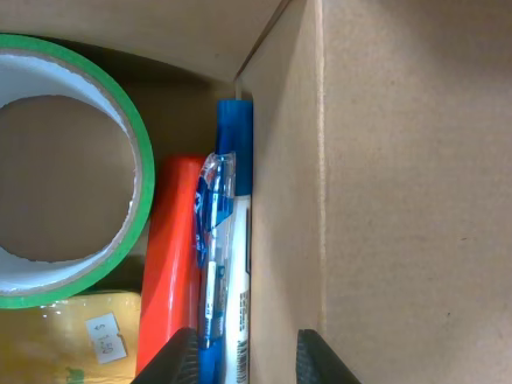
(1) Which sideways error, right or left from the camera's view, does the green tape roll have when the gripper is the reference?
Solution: Left
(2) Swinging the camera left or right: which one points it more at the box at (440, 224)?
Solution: Right
